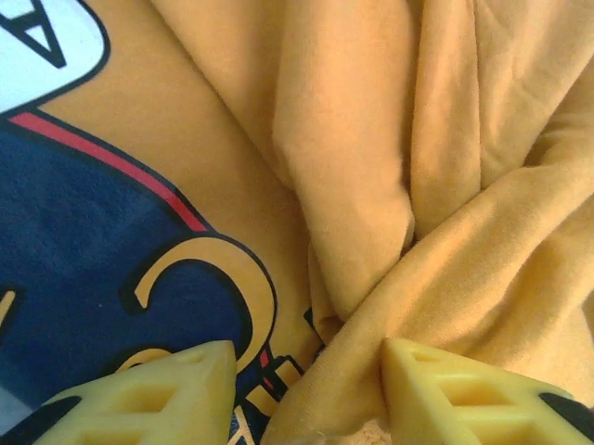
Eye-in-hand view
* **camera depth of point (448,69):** 0.093 m
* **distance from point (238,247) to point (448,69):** 0.070 m
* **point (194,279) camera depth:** 0.085 m
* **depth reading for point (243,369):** 0.094 m
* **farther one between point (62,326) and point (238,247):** point (238,247)
